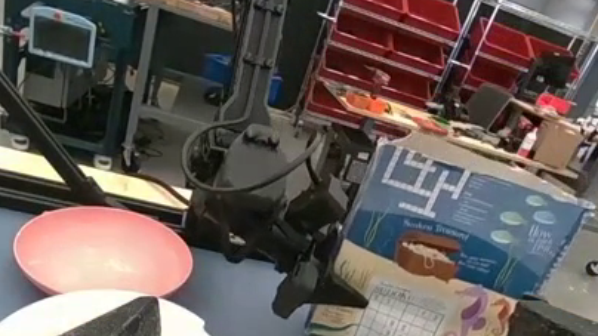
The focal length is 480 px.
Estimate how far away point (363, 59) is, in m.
3.58
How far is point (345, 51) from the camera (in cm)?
355.7
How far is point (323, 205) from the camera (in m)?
0.46
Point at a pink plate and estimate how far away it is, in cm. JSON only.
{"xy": [85, 246], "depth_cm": 56.5}
